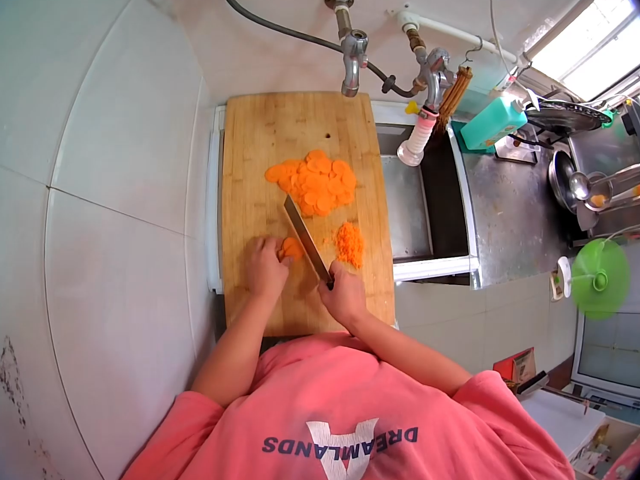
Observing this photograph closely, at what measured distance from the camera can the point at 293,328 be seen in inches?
20.58

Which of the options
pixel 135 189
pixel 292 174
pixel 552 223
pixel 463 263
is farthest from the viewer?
pixel 552 223

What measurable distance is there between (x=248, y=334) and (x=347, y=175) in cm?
37.8

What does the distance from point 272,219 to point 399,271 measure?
0.304 meters

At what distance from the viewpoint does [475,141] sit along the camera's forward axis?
1.970 ft

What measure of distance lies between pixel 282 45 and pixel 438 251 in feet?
2.335

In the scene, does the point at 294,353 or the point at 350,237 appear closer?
the point at 294,353

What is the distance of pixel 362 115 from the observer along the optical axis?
1.932 feet

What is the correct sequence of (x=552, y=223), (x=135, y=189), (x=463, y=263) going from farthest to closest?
(x=552, y=223), (x=463, y=263), (x=135, y=189)

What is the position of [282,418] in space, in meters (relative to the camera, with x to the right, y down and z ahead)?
(-0.035, 0.180, 0.220)

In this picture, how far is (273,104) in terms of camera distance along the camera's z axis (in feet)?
1.873

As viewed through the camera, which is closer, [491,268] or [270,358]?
[270,358]

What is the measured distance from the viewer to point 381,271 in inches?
21.79

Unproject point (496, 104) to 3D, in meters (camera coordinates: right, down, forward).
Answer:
(0.440, -0.330, 0.478)

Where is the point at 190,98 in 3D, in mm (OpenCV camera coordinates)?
(-248, -275, 412)

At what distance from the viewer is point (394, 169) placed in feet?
2.805

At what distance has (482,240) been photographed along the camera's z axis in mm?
620

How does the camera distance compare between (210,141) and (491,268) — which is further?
(491,268)

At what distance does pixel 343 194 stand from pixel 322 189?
1.91 inches

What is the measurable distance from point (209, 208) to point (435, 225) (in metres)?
0.661

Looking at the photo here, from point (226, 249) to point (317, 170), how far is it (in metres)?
0.251

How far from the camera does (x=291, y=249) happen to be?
0.530m

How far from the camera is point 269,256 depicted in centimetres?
45.6
